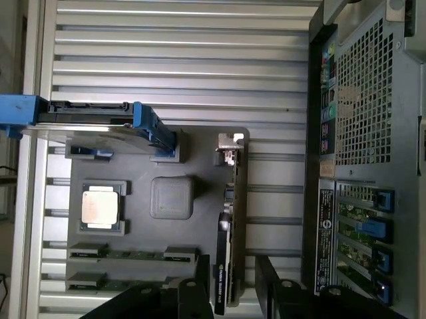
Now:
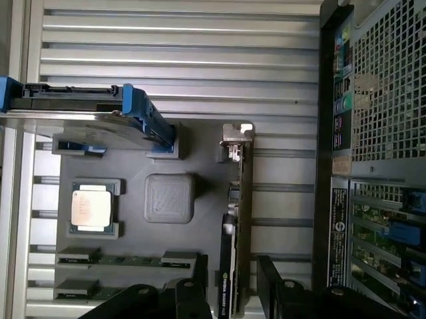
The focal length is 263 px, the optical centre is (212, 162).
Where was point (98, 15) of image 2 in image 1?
[106, 30]
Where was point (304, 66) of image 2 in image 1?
[295, 77]
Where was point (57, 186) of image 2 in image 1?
[68, 187]
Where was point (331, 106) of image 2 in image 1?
[319, 113]
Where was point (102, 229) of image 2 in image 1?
[109, 226]
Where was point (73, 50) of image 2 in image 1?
[83, 62]
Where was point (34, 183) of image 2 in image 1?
[46, 184]
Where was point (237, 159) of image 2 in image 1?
[232, 163]
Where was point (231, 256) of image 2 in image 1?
[227, 249]
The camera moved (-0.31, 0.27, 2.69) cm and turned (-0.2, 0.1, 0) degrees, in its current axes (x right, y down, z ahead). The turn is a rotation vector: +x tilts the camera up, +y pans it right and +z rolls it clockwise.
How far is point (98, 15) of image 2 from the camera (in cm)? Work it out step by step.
Match in image 1: (106, 30)
Lens distortion: small
Without the rotation = (106, 30) rotated by (0.2, -0.1, 0) degrees = (105, 29)
Parallax in y = 29 - 15 = 14 px
Pixels from centre = 29 - 162 = -133 px
Depth = (focal length * move down - pixels from centre * move ahead) / parallax = (263 * 0.27 - (-133) * 2.69) / 14 = (71.01 - (-357.77)) / 14 = 428.78 / 14 = 30.6 cm
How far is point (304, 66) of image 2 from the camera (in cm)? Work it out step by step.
Match in image 1: (295, 77)
Lens distortion: small
Without the rotation = (295, 77) rotated by (0.2, -0.1, 0) degrees = (295, 76)
Parallax in y = 76 - 66 = 10 px
Pixels from centre = 76 - 162 = -86 px
Depth = (focal length * move down - pixels from centre * move ahead) / parallax = (263 * 0.27 - (-86) * 2.69) / 10 = (71.01 - (-231.34)) / 10 = 302.35 / 10 = 30.2 cm
